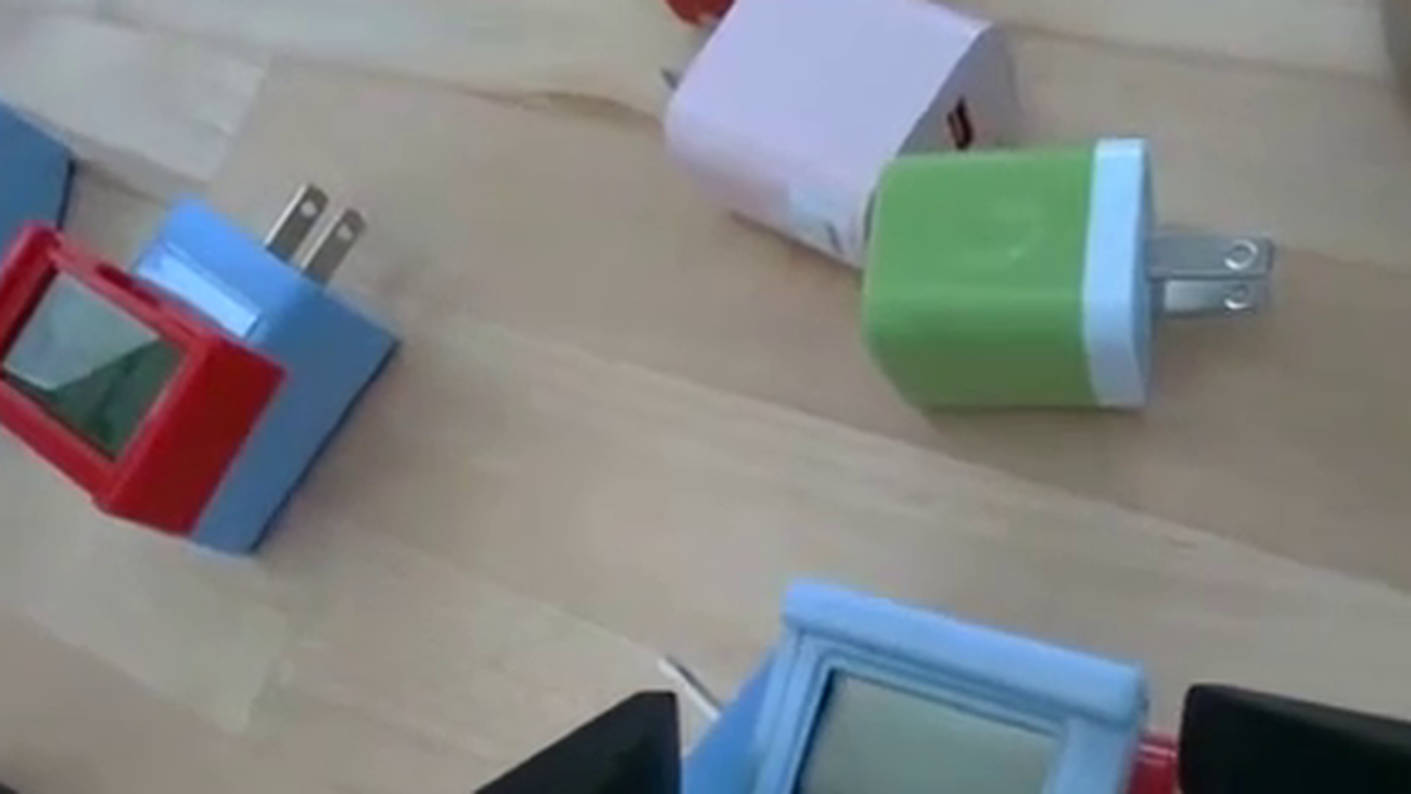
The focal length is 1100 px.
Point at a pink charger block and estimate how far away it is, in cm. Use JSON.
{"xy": [842, 79], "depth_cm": 17.4}
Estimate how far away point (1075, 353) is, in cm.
15.0
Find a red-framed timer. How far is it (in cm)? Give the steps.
Pixel: (116, 383)
Edges: (50, 464), (157, 296)
Size in pixels = √((157 − 50)² + (464 − 296)²) = 199 px
Physical size ≈ 3.4 cm
Distance from the camera = focal length × physical size / size in pixels = 1100 × 3.4 / 199 = 18.8 cm
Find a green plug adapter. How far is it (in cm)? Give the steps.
Pixel: (1024, 271)
Edges: (865, 273), (1267, 273)
Size in pixels = 1267 − 865 = 402 px
Physical size ≈ 5.5 cm
Distance from the camera = focal length × physical size / size in pixels = 1100 × 5.5 / 402 = 15.0 cm
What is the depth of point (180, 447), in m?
0.183
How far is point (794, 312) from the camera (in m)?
0.195
